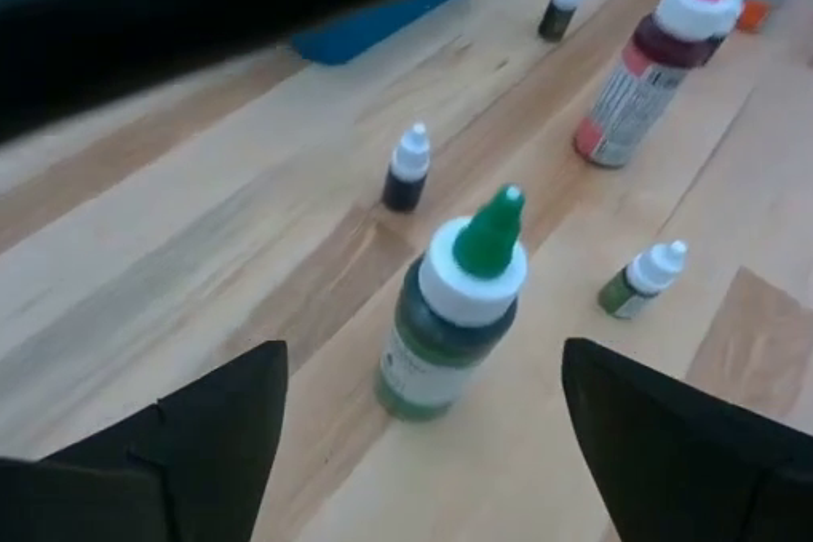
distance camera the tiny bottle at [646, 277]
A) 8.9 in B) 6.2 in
A

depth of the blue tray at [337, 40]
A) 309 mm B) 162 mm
A

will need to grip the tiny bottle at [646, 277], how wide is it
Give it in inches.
0.7 in

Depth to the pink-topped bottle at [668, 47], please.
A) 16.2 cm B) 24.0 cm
B

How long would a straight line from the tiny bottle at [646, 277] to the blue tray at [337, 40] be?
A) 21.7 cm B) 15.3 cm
A

